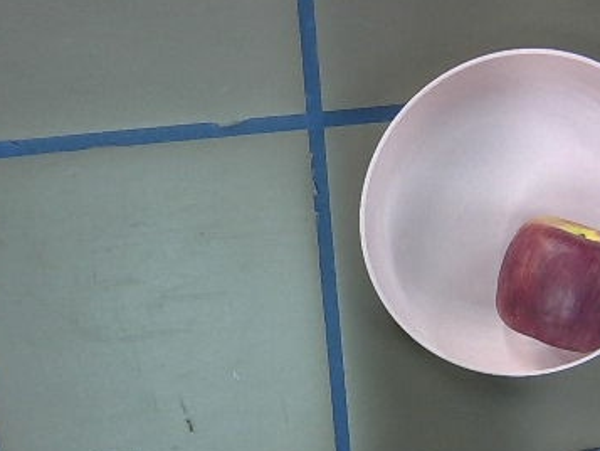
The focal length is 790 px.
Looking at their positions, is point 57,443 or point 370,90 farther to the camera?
point 57,443

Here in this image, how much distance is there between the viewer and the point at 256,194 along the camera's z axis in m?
0.497

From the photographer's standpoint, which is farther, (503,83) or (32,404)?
(32,404)

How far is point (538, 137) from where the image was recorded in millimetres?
483

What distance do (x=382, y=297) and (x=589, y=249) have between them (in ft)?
0.401

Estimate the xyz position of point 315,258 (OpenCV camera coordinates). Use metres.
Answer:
(0.010, 0.021, 0.502)

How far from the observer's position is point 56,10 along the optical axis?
1.592 feet

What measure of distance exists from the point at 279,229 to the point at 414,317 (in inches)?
3.98

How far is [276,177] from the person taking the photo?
49.5cm

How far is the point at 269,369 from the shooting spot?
20.18 inches

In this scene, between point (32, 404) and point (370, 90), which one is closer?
point (370, 90)

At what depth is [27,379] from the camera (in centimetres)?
51.7

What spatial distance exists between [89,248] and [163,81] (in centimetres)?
11.5

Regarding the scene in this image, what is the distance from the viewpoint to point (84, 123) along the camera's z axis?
49.4 centimetres

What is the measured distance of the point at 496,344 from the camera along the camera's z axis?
0.494 meters

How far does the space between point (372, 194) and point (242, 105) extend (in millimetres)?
97

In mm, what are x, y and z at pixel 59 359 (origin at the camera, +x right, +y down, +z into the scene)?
(-158, 88, 515)

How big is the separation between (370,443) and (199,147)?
0.224 meters

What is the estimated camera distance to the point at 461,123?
0.481 meters

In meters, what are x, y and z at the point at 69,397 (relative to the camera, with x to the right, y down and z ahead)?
(-0.153, 0.114, 0.519)

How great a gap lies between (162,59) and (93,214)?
0.346ft
